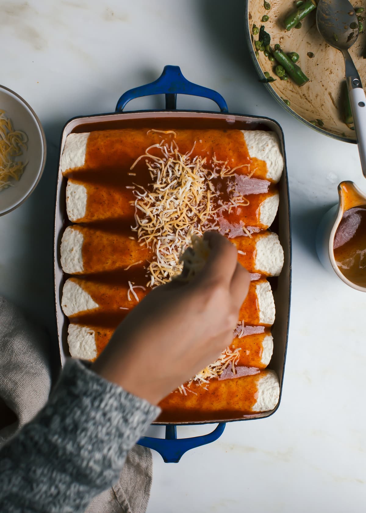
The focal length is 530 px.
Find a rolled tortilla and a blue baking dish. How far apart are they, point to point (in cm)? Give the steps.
Rolled tortilla: pixel (193, 142), depth ≈ 52.3 cm
Blue baking dish: pixel (282, 223), depth ≈ 55.0 cm
Difference across the image ≈ 12.0 cm
Depth difference = 55.0 − 52.3 = 2.7 cm
Distance = √(difference across the image² + depth difference²) = √(12.0² + 2.7²) = 12.3 cm
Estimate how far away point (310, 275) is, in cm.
58.7
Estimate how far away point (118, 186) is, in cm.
52.3
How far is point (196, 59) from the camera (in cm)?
57.0
